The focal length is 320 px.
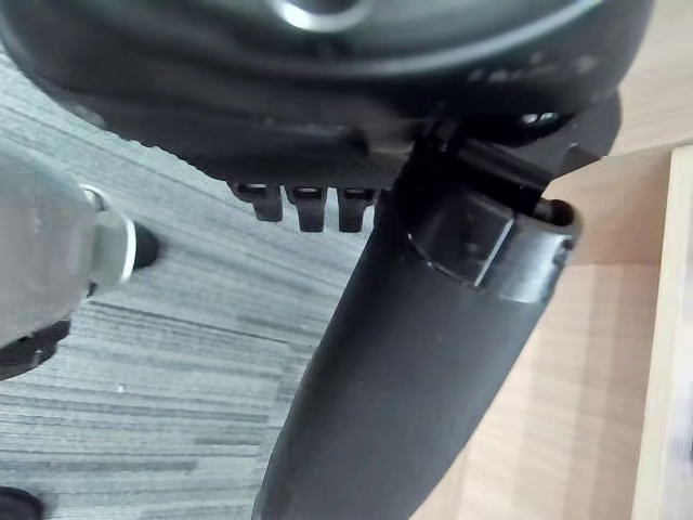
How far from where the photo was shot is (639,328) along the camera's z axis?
1.915 ft

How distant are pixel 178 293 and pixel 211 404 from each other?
175 mm

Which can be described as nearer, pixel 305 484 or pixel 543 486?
pixel 305 484

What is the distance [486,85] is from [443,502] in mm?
834

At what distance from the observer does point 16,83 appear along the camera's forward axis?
1.192 ft

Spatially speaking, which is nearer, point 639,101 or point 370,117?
point 370,117

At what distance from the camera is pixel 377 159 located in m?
0.066

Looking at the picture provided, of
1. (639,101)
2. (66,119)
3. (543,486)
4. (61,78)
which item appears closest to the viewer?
(61,78)

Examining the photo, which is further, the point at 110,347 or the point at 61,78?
the point at 110,347

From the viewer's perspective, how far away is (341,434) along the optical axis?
0.181 feet

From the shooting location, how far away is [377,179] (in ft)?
0.257

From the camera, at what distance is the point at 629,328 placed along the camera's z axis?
1.948 ft

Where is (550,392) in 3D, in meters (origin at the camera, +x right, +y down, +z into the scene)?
(0.385, 0.233, 0.653)

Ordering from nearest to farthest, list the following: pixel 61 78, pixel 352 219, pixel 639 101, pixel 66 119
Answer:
pixel 61 78
pixel 352 219
pixel 639 101
pixel 66 119

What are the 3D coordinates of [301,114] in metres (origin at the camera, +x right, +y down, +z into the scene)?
(-0.009, -0.024, 0.048)

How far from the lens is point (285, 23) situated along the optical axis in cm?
3.7

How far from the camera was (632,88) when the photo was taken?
293 mm

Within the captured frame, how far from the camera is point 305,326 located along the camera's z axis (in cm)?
57.9

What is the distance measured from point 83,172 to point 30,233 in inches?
15.55

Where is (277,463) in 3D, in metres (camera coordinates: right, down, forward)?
(-0.017, 0.038, 0.067)

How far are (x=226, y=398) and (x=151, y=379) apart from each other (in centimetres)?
10.9

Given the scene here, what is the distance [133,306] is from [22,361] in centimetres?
35.7

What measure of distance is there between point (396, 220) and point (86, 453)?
1.794ft
